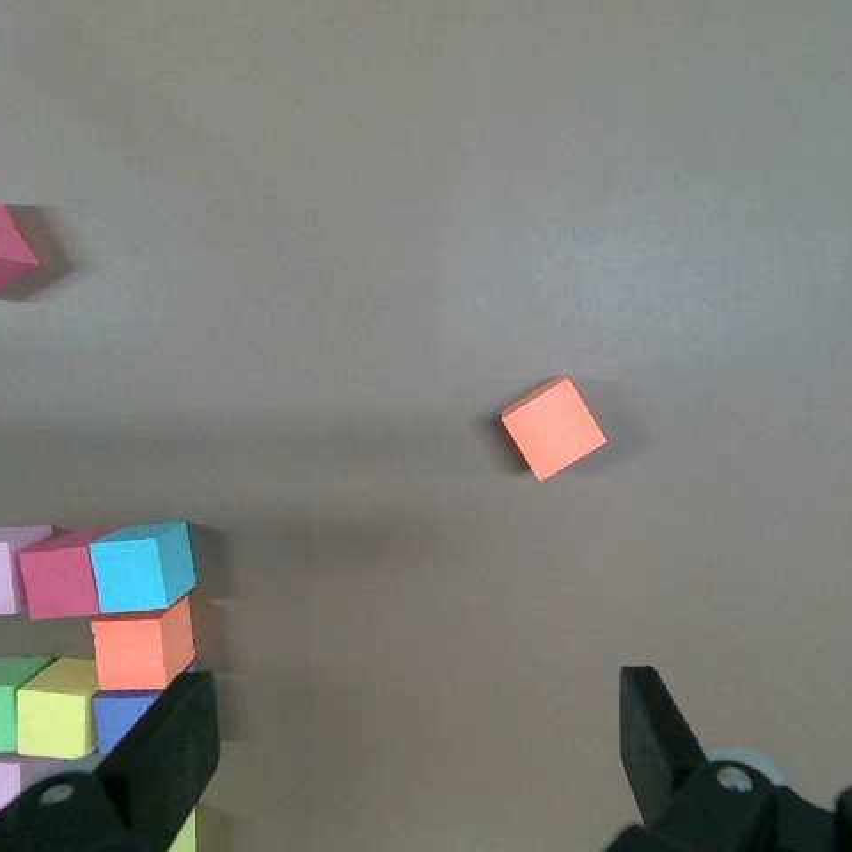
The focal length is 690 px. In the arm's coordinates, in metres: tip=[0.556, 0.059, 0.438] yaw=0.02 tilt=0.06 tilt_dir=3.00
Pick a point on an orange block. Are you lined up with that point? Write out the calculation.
Orange block: at (554, 430)
Going straight down, the gripper lands at: (480, 443)
Gap right in the image ≈ 0.060 m
Gap up in the image ≈ 0.017 m
Image right, in the arm's axes = (cos(yaw), sin(yaw)) = (cos(0.02), sin(0.02)) = (1.000, 0.020)
Image up, in the arm's axes = (-sin(yaw), cos(yaw)) = (-0.020, 1.000)
Move = gap right × image right + gap up × image up = 0.060 × (1.000, 0.020) + 0.017 × (-0.020, 1.000) = (0.060, 0.018) m
New position = tip + move = (0.556, 0.059) + (0.060, 0.018) = (0.616, 0.077) m
Length of the move = √(0.060² + 0.018²) = 0.063 m
Lined up (within 0.02 m)? 0.063 ≥ 0.02, so no
